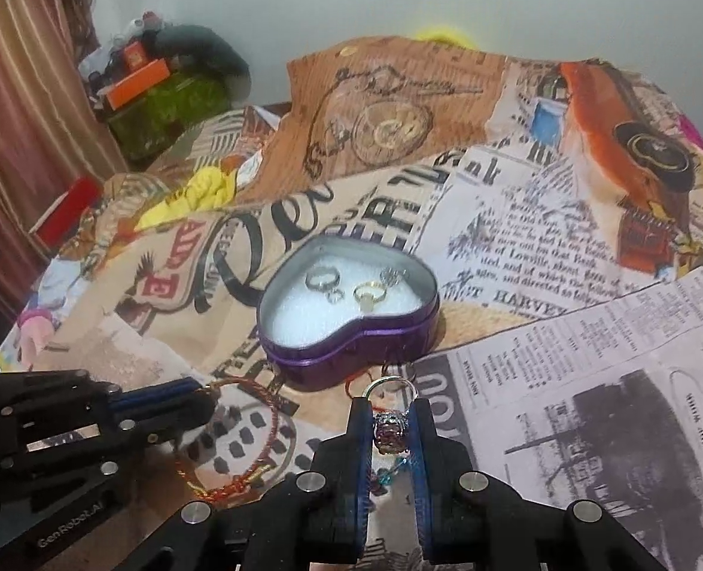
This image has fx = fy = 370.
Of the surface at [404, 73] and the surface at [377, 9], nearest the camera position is the surface at [404, 73].
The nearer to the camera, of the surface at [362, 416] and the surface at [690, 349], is the surface at [362, 416].
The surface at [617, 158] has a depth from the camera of 422 millimetres.
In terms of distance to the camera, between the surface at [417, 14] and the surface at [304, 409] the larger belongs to the surface at [417, 14].
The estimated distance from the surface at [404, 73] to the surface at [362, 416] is 602 millimetres.
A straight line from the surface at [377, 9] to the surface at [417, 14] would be 151 millimetres long.
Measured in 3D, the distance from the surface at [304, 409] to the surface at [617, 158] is 545 millimetres.
